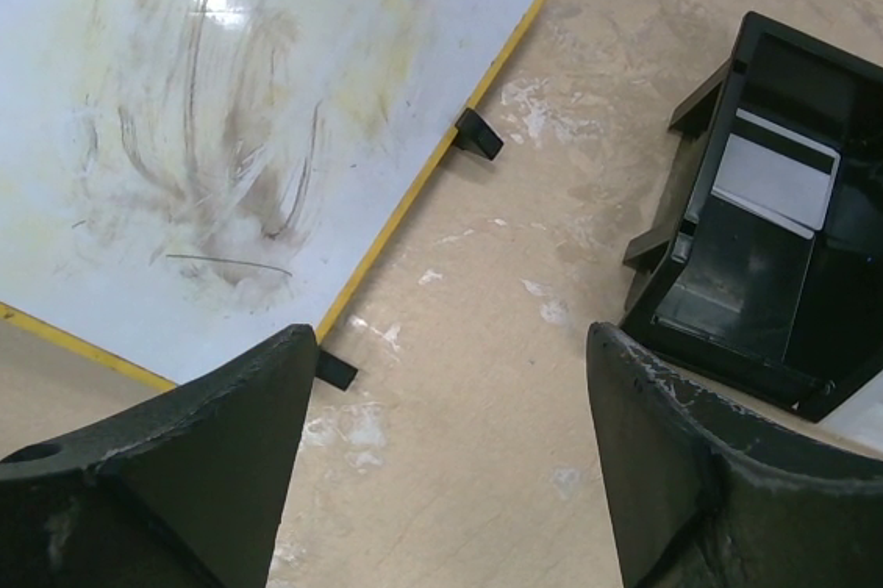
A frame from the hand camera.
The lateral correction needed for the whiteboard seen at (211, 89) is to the left.
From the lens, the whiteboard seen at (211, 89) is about 26.3 cm away.
